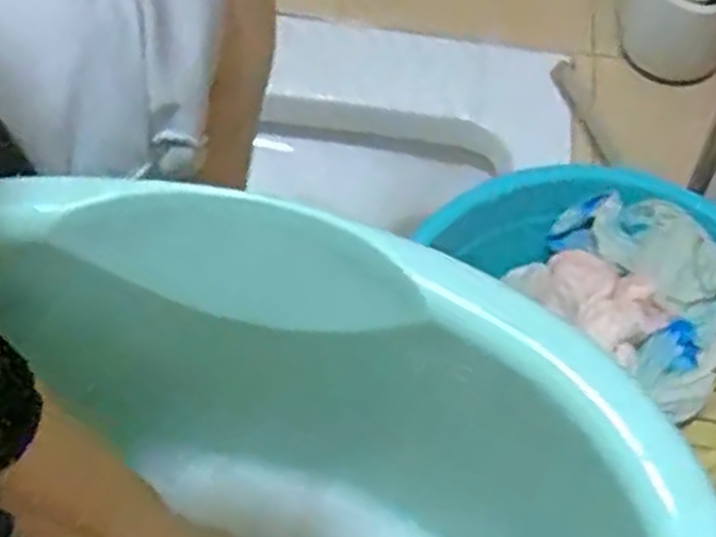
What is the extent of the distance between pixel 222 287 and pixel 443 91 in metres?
0.605

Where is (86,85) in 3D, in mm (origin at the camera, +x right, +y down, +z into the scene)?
(-136, -92, 434)

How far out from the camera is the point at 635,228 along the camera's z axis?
2.382 feet

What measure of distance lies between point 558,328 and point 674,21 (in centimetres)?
67.4

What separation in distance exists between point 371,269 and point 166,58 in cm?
16.0

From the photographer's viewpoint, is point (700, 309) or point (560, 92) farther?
point (560, 92)

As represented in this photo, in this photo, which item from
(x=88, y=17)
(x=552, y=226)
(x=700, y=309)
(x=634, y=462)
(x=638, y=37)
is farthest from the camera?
(x=638, y=37)

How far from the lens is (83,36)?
42.7cm

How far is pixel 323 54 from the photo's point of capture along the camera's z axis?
98.0 centimetres

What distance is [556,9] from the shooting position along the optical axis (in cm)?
100.1

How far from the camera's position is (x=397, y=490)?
551 millimetres

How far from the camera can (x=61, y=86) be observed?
0.432 m

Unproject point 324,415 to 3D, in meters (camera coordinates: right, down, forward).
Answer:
(-0.021, 0.095, 0.566)

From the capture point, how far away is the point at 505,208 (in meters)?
0.781

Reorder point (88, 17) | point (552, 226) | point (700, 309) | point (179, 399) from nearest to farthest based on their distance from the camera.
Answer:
point (88, 17) → point (179, 399) → point (700, 309) → point (552, 226)

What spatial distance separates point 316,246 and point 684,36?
0.689 m

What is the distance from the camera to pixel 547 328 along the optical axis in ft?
1.167

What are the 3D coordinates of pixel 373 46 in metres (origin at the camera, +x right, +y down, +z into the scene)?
(0.018, -0.261, 0.986)

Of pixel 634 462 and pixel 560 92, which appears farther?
pixel 560 92

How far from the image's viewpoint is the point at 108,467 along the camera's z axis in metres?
0.438

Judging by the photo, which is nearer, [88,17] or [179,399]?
[88,17]

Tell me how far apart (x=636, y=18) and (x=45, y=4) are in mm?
707

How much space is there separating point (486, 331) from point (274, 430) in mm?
249
